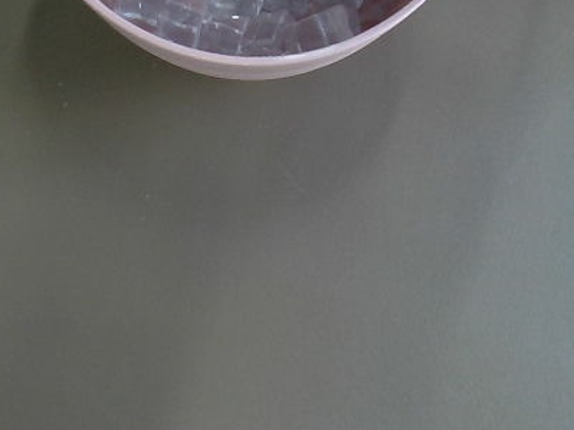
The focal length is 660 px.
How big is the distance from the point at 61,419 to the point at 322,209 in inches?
6.78

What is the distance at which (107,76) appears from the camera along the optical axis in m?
0.354

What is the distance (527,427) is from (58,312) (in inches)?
9.74

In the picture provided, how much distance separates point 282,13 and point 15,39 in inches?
5.87

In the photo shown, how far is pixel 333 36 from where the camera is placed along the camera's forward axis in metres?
0.309

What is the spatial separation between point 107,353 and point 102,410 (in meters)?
0.029

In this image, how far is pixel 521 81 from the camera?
0.373m

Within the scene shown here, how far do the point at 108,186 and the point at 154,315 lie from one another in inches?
2.85

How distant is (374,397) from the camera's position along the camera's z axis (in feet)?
1.123

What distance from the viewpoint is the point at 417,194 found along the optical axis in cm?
35.9

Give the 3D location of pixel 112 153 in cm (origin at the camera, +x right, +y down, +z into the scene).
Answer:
(-9.2, -3.3, 34.9)

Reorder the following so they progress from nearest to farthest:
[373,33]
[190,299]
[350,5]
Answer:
[373,33]
[350,5]
[190,299]

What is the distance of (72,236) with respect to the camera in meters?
0.341

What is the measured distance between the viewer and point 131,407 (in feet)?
1.087

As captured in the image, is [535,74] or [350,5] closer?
[350,5]

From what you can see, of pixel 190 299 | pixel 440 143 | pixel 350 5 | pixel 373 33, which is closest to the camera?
pixel 373 33

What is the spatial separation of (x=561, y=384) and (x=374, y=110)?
0.173 meters

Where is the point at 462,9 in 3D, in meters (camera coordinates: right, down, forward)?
(0.096, -0.113, 0.377)

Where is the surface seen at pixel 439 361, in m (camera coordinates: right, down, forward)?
(0.078, 0.076, 0.348)

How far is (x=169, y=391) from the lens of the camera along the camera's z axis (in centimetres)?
33.4

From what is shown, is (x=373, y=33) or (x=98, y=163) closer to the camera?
(x=373, y=33)

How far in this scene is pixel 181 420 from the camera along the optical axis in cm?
33.2
